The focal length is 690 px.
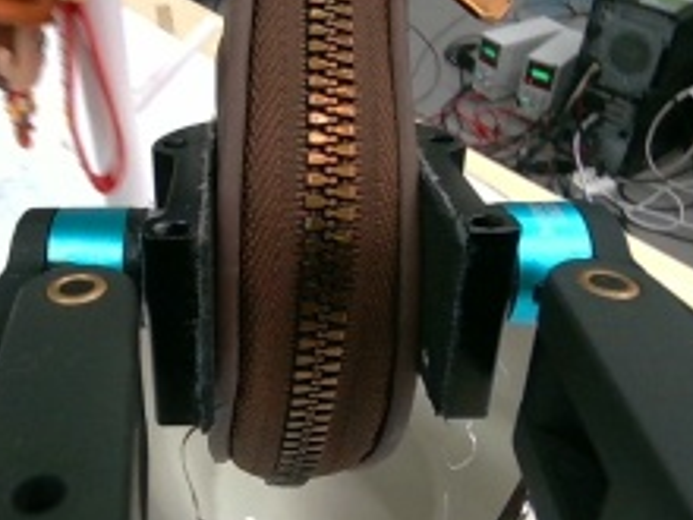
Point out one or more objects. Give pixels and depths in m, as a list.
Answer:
- brown zippered pouch [313,174]: 0.093 m

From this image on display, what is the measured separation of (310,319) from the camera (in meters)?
0.10

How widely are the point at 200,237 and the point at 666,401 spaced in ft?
0.17

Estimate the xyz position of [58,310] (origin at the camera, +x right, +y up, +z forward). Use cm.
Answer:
(-2.9, -0.5, 6.7)

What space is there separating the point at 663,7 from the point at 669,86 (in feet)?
0.55

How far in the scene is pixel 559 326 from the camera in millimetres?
76

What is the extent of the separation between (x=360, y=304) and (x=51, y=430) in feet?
0.17

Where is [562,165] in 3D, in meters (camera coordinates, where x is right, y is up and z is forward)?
(0.459, 0.207, 1.551)

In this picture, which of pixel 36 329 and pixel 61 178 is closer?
pixel 36 329

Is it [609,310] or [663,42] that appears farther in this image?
[663,42]

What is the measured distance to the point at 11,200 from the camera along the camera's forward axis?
345 millimetres

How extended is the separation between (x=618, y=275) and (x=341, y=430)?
0.150ft

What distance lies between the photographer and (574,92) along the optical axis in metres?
1.54

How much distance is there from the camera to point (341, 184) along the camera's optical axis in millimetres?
94

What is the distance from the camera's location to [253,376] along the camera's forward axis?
0.10 m

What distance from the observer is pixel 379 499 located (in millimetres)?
233

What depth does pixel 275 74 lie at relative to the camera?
0.09 metres

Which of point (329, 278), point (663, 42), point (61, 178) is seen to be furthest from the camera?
point (663, 42)
